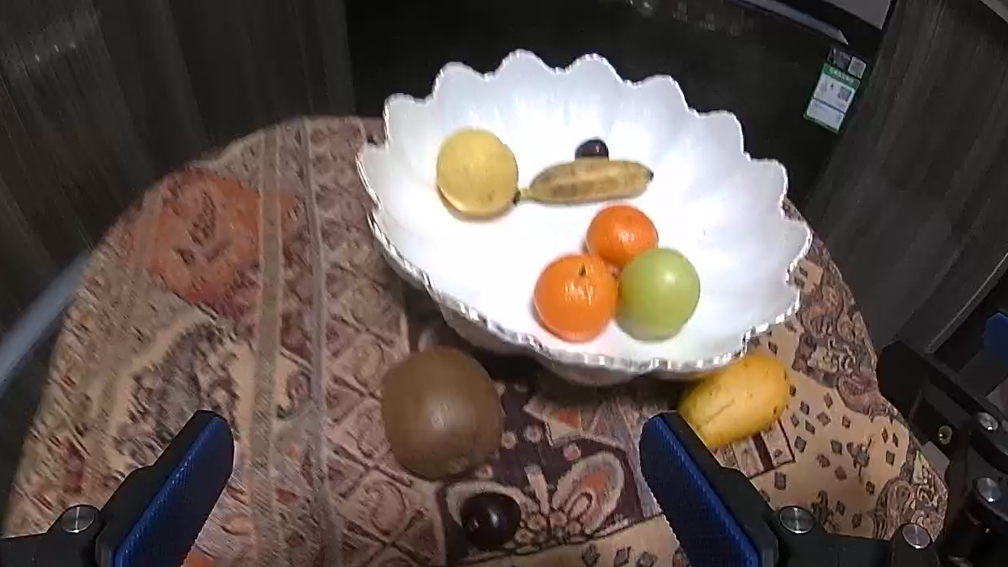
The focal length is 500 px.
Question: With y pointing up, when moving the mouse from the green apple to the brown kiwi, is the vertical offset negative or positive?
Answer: negative

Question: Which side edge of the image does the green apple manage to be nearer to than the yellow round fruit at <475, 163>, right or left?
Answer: right

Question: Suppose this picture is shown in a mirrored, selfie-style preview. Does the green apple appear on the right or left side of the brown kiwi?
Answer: left

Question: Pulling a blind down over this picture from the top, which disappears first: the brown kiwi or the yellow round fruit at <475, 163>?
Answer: the yellow round fruit

